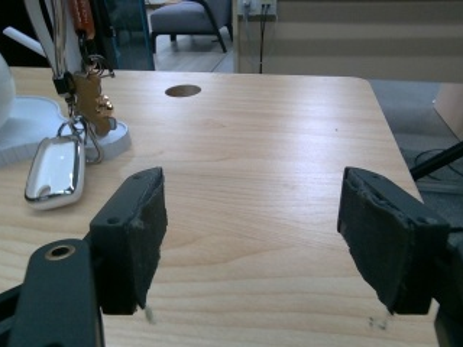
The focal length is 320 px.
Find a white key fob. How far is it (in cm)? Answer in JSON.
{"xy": [55, 182], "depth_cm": 22.9}
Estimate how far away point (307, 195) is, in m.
0.24
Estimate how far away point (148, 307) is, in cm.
16.4
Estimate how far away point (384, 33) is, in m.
1.38
